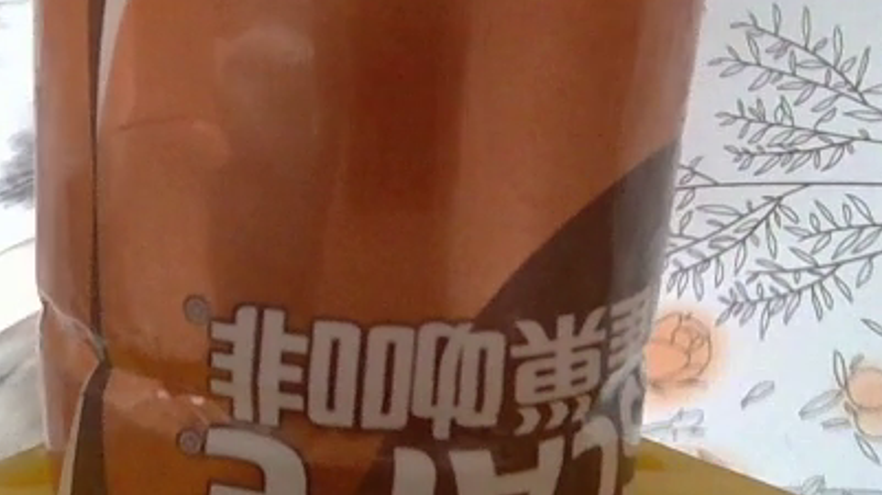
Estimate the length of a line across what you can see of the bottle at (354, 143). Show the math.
Physical size: about 4.5 cm
Endpoints: (38, 143), (676, 143)
Size in pixels = 676 - 38 = 638 px
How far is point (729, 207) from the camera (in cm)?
20.6
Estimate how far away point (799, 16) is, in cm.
20.5
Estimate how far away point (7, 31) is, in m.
0.25
